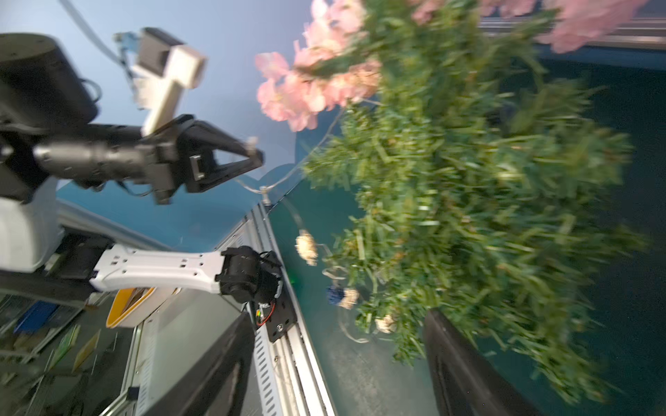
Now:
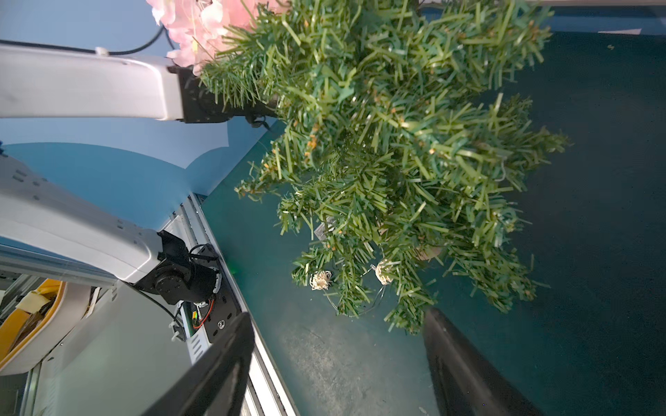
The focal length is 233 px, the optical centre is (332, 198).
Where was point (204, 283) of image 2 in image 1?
[266, 289]
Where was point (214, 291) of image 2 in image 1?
[276, 296]
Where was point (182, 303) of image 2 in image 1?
[247, 302]
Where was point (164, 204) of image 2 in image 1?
[237, 208]
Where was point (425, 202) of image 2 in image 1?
[489, 288]
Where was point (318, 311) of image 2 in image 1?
[367, 337]
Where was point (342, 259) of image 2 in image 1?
[402, 314]
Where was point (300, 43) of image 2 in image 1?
[388, 162]
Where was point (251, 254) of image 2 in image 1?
[308, 269]
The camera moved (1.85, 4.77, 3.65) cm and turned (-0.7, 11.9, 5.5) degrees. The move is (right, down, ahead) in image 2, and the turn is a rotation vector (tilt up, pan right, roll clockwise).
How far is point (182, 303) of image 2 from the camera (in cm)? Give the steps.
Same point in image 1: (247, 302)
Lens distortion: small, but non-square pixels can throw off triangulation
Depth ≈ 50.0 cm
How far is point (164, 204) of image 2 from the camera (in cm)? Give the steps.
Same point in image 1: (237, 208)
Lens distortion: small
With the camera's turn undone = (237, 208) rotated by (0.7, -11.9, -5.5) degrees = (176, 219)
Shift in y = 219 - 204 = 15 px
Pixels from centre = 219 - 198 = 21 px
Depth = (focal length * move down - pixels from centre * move ahead) / shift = (233 * 4.77 - 21 * 3.65) / 15 = (1111.41 - 76.65) / 15 = 1034.76 / 15 = 69.0 cm
